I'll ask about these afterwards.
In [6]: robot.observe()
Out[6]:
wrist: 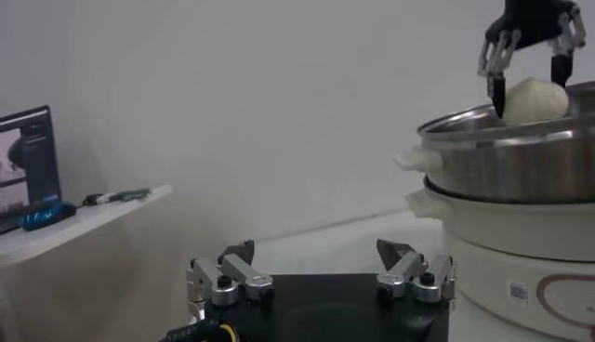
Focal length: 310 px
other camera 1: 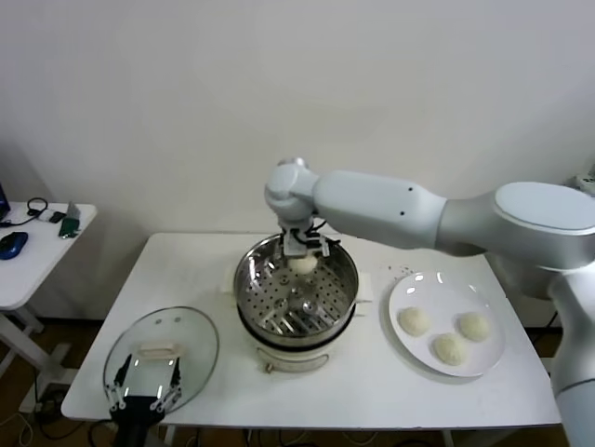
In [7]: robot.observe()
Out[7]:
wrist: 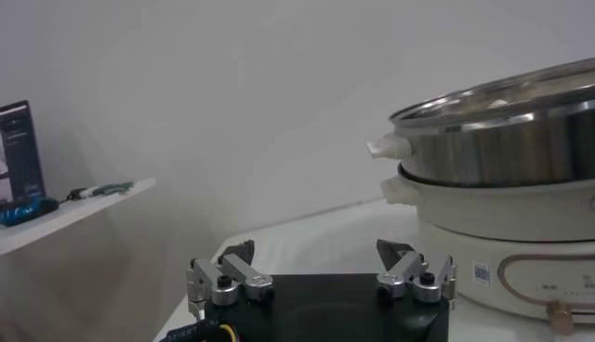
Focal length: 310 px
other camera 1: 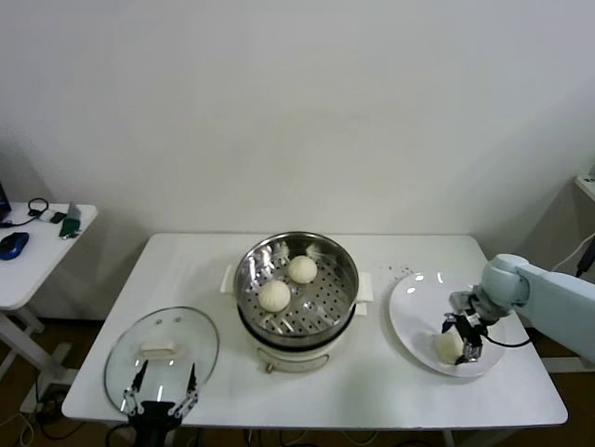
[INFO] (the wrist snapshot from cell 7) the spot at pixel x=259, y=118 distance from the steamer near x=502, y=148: 56.7 centimeters
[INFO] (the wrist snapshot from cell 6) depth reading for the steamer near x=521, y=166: 27.1 centimeters
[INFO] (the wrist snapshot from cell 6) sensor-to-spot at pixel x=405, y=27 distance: 67.1 centimeters
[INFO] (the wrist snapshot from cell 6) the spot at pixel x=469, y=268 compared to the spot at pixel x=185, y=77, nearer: The spot at pixel x=469, y=268
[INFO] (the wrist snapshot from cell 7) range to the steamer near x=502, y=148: 26.3 centimeters
